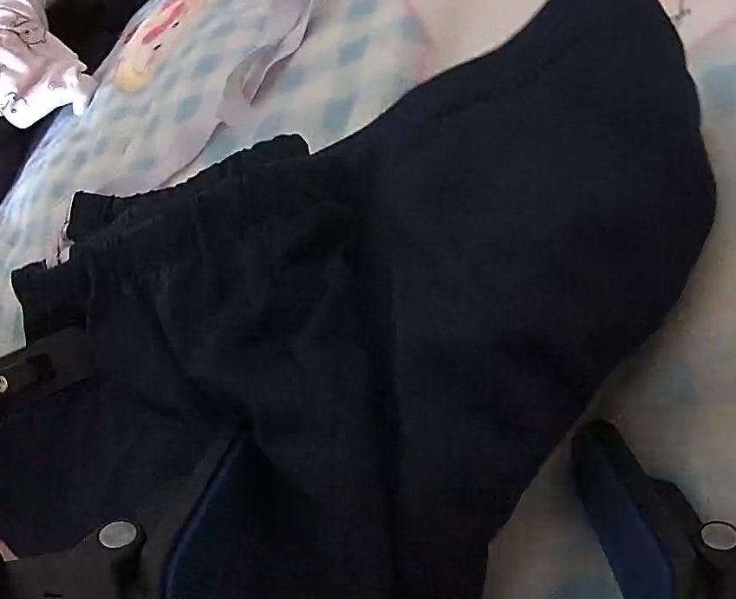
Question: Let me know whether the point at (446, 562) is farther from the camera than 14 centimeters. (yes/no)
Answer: no

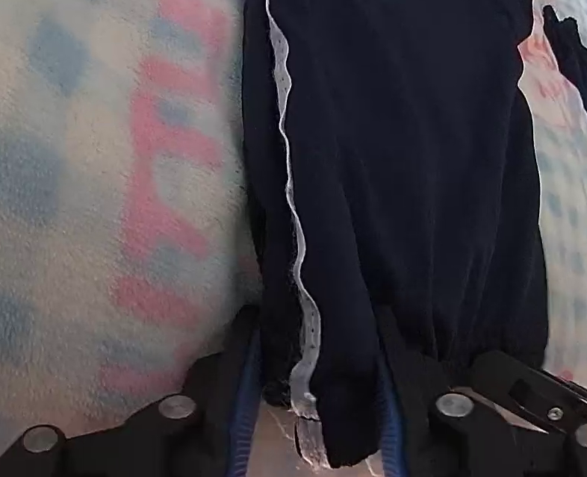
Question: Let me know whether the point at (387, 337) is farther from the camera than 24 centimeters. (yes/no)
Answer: no

